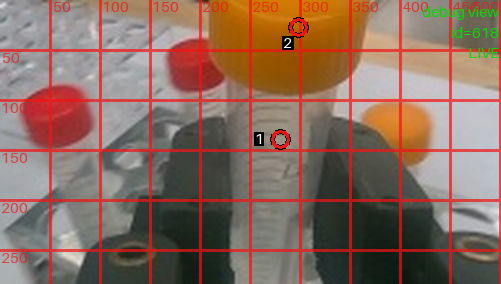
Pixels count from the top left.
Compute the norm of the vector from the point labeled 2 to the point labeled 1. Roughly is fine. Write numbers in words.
two centimetres

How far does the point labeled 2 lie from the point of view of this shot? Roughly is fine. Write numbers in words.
six centimetres

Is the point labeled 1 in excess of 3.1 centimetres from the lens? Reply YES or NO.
YES

